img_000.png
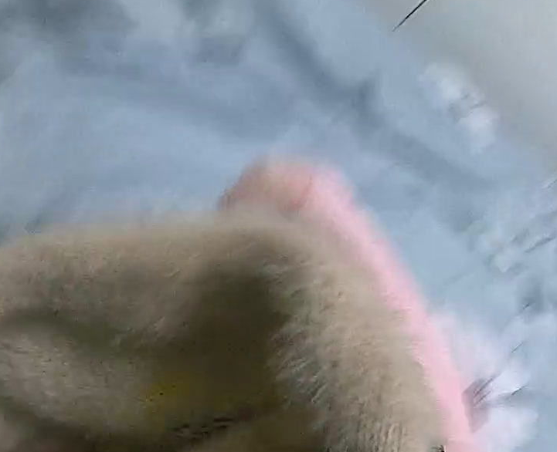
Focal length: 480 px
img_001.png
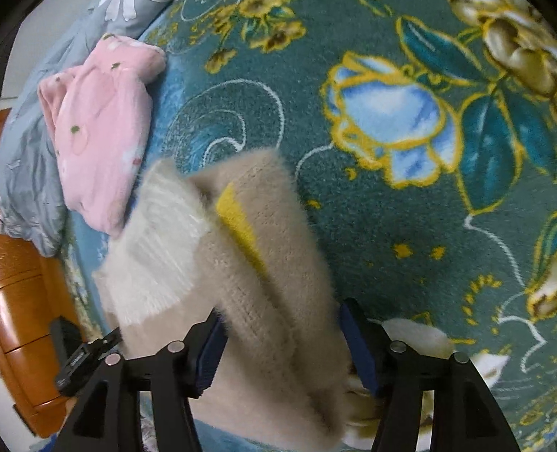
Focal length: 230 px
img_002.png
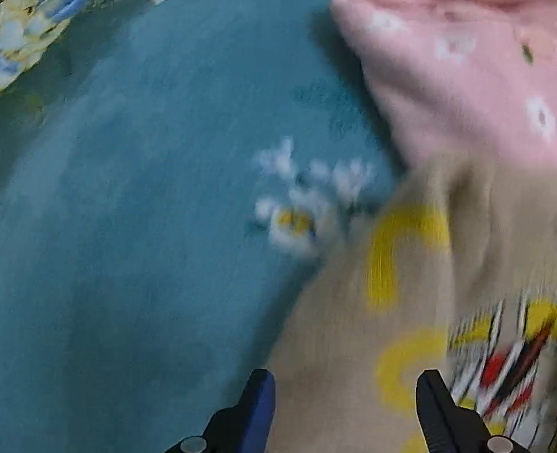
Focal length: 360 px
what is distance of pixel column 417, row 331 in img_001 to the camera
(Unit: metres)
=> 0.109
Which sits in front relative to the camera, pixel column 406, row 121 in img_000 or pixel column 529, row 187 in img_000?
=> pixel column 406, row 121 in img_000
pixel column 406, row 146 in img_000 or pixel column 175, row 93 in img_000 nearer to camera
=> pixel column 175, row 93 in img_000
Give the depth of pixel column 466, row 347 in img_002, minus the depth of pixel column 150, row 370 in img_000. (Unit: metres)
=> 0.056
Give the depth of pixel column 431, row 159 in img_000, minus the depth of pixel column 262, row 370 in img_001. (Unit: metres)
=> 0.493
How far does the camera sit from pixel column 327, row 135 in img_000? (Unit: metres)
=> 0.501
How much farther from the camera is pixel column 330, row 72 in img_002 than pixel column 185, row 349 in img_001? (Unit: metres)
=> 0.210
